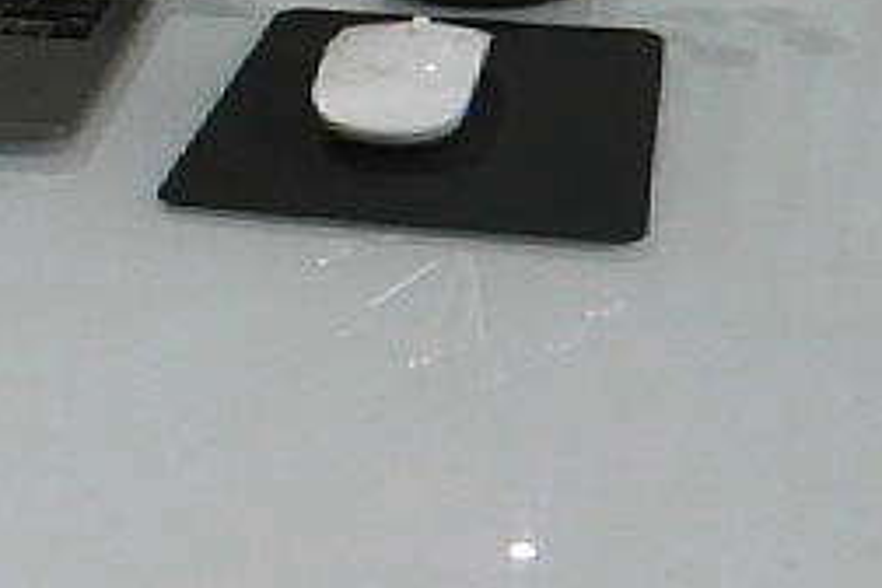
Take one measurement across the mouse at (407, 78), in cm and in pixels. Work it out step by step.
Real span ≈ 5.8 cm
Edges: (316, 78), (477, 78)
Span in the image = 477 - 316 = 161 px
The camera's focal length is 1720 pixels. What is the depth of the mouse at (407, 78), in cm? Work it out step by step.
Depth = focal length * real span / span in the image = 1720 * 5.8 / 161 = 62.0 cm
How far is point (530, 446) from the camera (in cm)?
45.3
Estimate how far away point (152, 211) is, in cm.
57.8
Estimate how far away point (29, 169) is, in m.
0.61
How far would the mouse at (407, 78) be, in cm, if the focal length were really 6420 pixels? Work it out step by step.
Depth = focal length * real span / span in the image = 6420 * 5.8 / 161 = 231.3 cm
